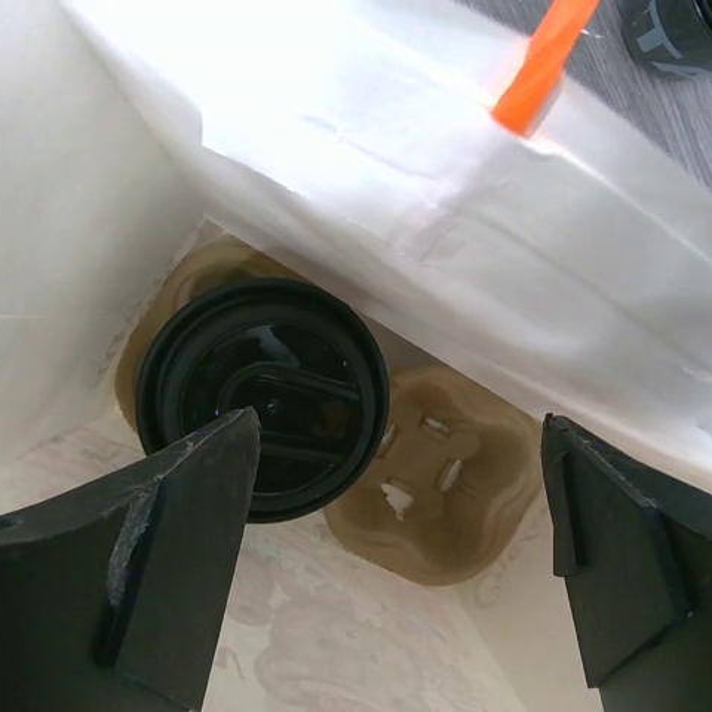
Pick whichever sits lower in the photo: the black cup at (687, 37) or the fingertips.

The fingertips are lower in the photo.

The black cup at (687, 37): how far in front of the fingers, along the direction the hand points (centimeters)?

Looks like 16.2 cm.

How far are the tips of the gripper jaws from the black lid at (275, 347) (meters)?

Around 0.070 m, I'd say.

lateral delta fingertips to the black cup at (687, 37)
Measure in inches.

4.5 in right to line up with the black cup at (687, 37).

